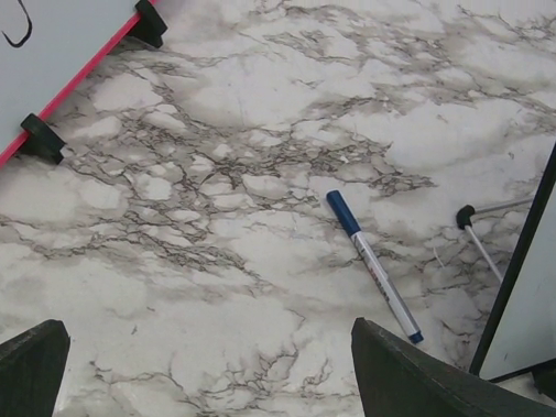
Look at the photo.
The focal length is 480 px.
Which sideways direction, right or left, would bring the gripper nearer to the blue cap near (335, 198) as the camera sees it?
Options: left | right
right

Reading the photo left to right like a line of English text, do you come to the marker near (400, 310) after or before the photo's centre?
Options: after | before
after

